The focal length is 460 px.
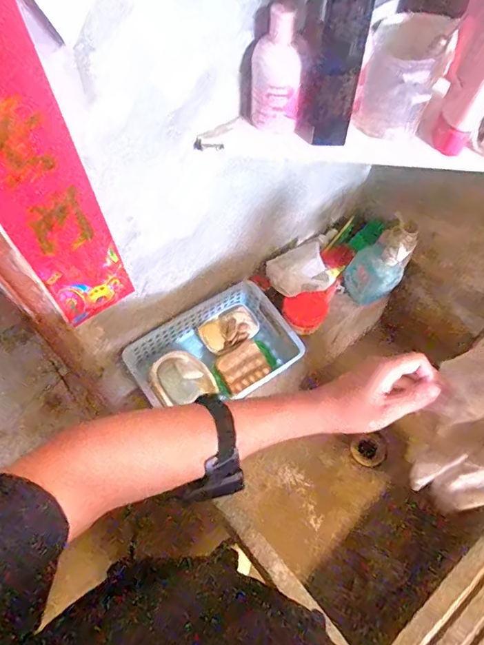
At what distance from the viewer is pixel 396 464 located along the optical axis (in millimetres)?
901

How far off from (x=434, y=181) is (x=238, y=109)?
1.416 feet

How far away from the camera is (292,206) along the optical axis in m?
0.784

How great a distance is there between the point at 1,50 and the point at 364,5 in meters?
0.300

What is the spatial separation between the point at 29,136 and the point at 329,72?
11.34 inches

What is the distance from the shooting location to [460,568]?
26.91 inches

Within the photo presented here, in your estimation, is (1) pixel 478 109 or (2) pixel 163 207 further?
(2) pixel 163 207

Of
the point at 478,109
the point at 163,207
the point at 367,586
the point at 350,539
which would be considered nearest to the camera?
the point at 478,109

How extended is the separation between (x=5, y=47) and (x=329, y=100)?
0.972 feet

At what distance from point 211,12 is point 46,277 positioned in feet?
1.084

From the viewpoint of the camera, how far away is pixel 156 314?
0.748 m

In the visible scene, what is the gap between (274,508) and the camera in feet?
2.845

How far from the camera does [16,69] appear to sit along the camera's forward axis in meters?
0.359

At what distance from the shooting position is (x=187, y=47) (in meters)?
0.446

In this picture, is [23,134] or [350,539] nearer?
[23,134]

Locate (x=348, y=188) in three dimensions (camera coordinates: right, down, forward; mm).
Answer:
(204, -257, 876)

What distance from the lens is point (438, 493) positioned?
803 millimetres

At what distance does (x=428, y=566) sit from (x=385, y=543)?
8.5cm

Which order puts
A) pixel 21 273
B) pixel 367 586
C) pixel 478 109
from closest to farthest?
pixel 478 109
pixel 21 273
pixel 367 586

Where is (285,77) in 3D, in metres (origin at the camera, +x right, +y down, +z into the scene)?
(0.046, -0.255, 0.475)

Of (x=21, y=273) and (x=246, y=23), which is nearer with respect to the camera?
(x=246, y=23)

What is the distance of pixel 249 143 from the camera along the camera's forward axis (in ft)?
1.766

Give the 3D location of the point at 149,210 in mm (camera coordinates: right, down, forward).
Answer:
(-115, -139, 566)
